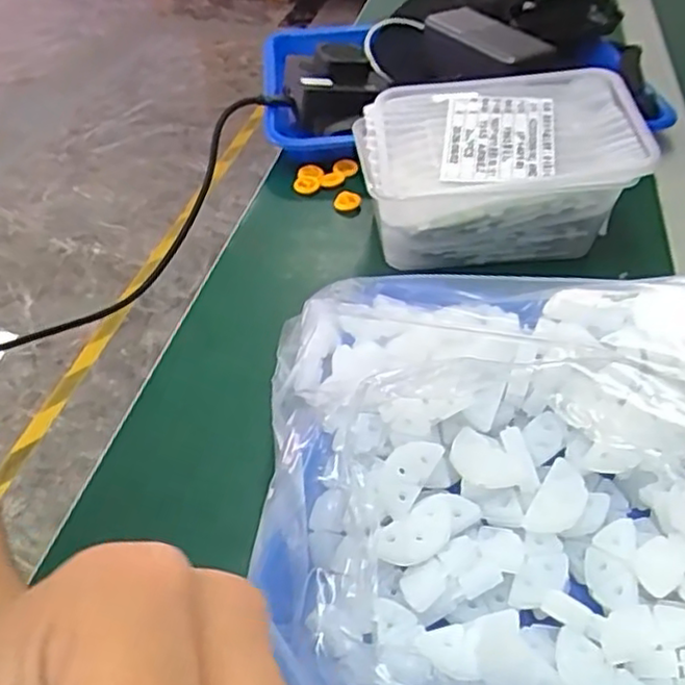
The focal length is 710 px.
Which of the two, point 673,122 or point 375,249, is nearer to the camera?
point 375,249

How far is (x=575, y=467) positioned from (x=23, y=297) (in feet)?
4.60

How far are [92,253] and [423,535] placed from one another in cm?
144.9

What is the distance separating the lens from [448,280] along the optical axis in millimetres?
389

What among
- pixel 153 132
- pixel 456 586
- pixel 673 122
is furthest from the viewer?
pixel 153 132

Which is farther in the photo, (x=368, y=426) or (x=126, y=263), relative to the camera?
(x=126, y=263)

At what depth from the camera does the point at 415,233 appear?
0.44 meters

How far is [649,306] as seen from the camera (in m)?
0.33

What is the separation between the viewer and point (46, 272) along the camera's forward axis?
1.54m

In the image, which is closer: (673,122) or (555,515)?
(555,515)

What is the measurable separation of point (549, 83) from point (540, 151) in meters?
0.07

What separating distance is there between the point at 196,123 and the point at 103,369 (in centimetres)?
98.0

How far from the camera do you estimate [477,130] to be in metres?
0.47

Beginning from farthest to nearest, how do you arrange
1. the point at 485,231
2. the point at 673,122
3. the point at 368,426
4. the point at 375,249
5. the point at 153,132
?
the point at 153,132 → the point at 673,122 → the point at 375,249 → the point at 485,231 → the point at 368,426

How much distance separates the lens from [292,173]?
0.56m

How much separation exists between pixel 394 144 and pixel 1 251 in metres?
1.40

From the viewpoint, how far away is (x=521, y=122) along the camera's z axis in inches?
18.41

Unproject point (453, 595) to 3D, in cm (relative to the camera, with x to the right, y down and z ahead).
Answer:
(4.3, 9.9, 27.8)

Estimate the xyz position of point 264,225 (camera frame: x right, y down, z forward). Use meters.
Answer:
(-0.058, -0.087, 0.529)

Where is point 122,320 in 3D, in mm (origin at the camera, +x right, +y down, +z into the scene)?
(-454, -46, 1467)

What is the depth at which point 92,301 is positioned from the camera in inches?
58.91

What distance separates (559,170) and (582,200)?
2.3 cm

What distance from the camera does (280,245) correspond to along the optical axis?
1.659 feet
